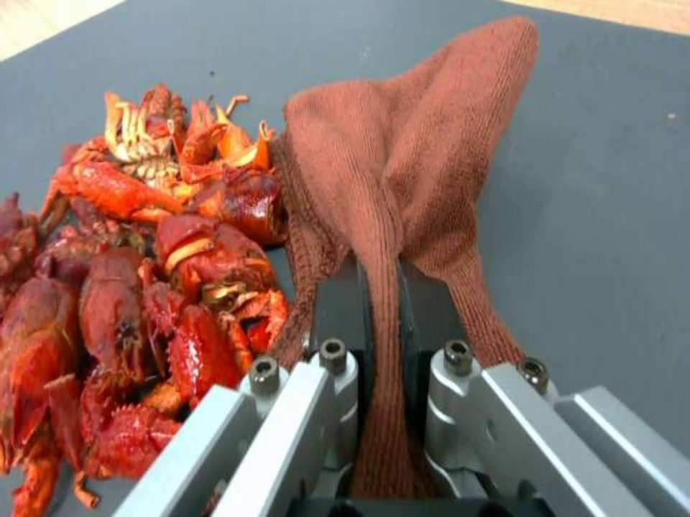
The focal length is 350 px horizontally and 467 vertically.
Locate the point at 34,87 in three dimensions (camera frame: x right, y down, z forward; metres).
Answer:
(-0.245, -0.101, 0.276)

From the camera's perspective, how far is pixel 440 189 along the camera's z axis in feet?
0.422

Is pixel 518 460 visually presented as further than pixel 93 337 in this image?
No

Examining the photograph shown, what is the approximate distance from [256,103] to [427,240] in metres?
0.140

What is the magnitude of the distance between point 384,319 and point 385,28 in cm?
19.4

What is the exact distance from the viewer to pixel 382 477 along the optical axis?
94mm

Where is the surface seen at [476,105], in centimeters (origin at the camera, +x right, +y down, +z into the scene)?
(5.1, -4.5, 13.5)

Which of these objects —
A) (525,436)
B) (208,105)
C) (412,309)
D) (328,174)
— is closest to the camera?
(525,436)

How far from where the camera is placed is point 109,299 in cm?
12.7

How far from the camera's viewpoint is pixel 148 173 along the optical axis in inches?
7.17

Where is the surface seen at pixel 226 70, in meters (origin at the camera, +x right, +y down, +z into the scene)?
(-0.083, -0.098, 0.244)

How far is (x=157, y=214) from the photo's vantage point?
0.165m

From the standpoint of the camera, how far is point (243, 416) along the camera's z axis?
2.91 inches

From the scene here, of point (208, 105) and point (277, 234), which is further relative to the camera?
point (208, 105)

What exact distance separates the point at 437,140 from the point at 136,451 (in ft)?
0.436

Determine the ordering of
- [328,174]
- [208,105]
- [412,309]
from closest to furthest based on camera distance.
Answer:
[412,309], [328,174], [208,105]

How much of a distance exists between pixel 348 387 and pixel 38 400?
4.27 inches

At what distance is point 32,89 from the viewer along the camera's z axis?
0.275 metres

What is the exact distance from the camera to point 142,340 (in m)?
0.126

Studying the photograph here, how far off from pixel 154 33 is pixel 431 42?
0.239m

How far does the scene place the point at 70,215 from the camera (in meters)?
0.182

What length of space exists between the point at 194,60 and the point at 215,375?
0.690ft
